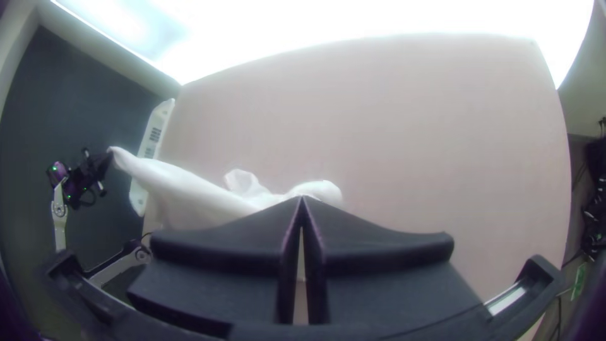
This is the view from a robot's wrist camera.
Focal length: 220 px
Work out how far the spot at 173,104 is from the camera's viewpoint. Measure in centimetres. Digits only. 82.8
How far into the scene is the spot at 456,227, counting from the camera in centimetres? Digits only. 22.7
The spot at 188,280 is how far from the camera in centimetres? Digits only. 3.3
How far away from the viewer does the spot at 384,120 sit in centimetres? Digits only. 33.6
